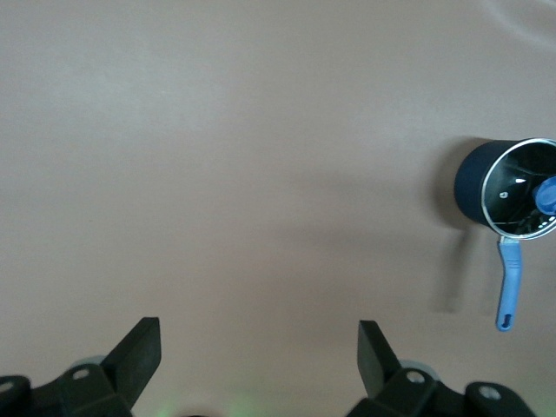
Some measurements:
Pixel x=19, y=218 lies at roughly 575 mm from the camera.
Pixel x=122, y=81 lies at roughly 543 mm from the camera.
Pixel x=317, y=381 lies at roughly 702 mm from the camera.
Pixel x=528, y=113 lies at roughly 618 mm from the camera.
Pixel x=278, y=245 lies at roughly 628 mm from the camera.
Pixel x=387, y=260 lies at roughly 655 mm from the camera.
